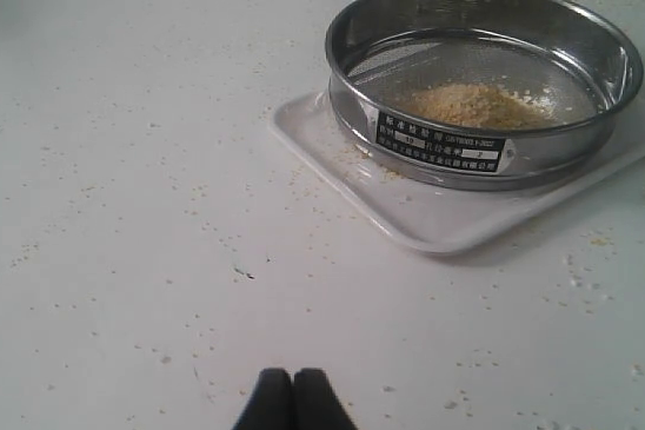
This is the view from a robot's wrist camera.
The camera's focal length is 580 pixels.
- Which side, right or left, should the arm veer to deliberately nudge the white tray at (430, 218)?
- Right
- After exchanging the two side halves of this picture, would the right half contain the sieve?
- No
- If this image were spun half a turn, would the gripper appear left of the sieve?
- No
